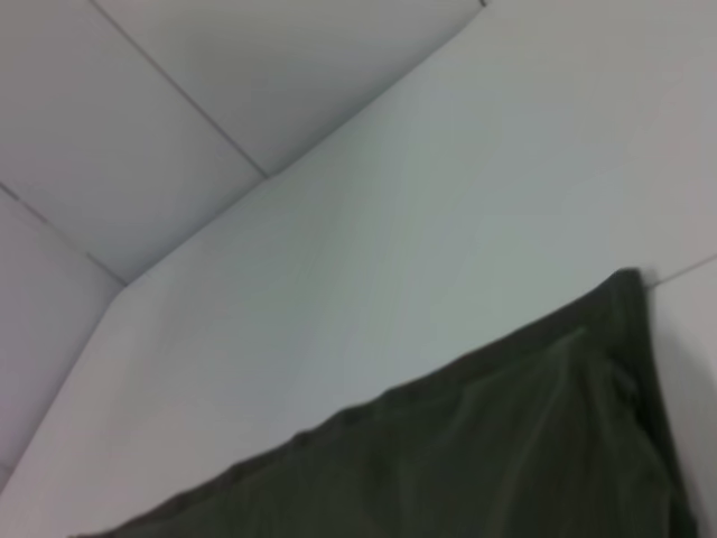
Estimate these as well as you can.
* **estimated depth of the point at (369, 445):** 41.0 cm
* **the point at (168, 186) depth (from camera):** 106.2 cm
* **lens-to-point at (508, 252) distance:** 45.0 cm
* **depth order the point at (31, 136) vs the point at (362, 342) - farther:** the point at (31, 136)
